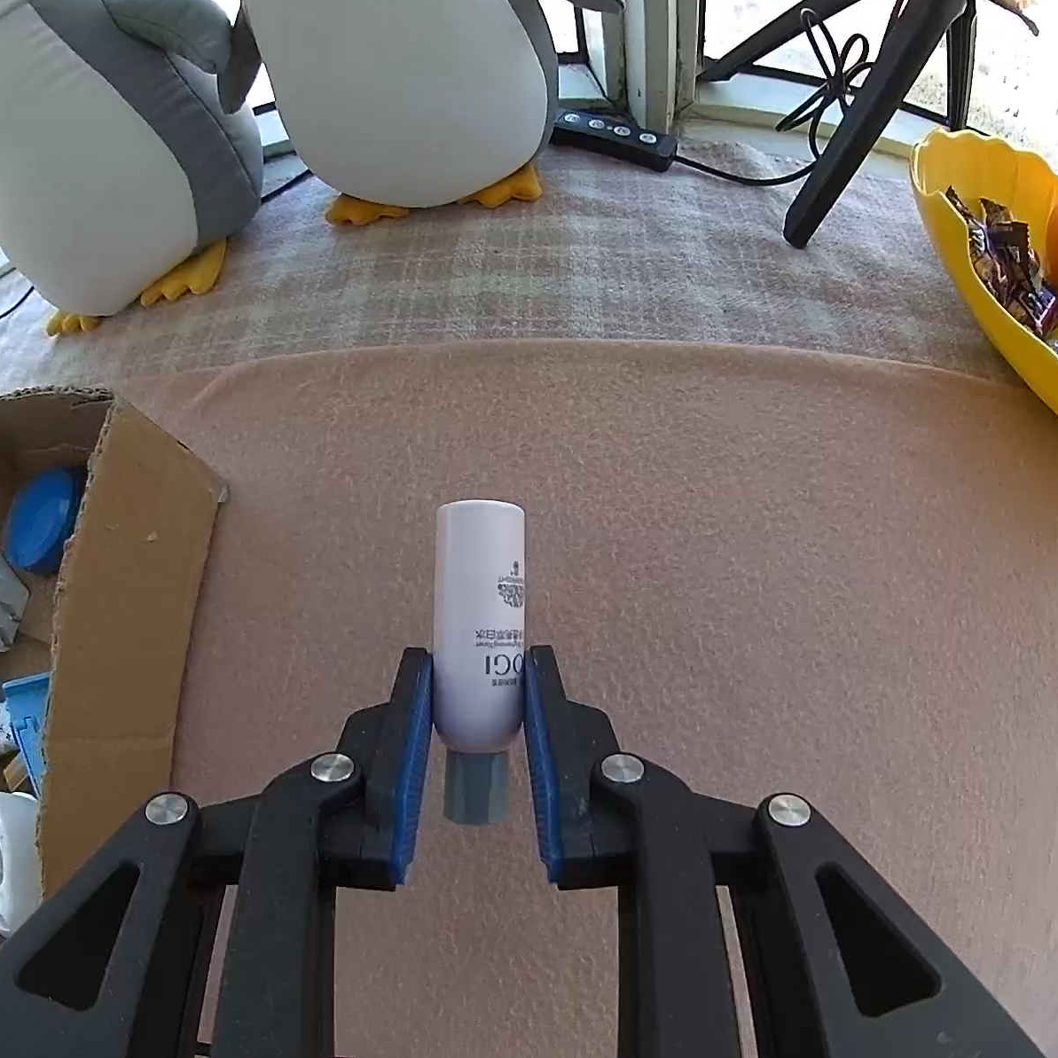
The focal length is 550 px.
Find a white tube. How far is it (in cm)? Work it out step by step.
Location: (481, 616)
Edge pixels: (433, 662), (523, 662)
Size in pixels = 523 − 433 = 90 px
Physical size ≈ 1.9 cm
Depth = focal length × physical size / size in pixels = 550 × 1.9 / 90 = 11.6 cm
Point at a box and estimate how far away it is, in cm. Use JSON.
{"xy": [120, 616], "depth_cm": 13.6}
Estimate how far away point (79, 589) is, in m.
0.119
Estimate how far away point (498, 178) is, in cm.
20.9
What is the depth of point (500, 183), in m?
0.218
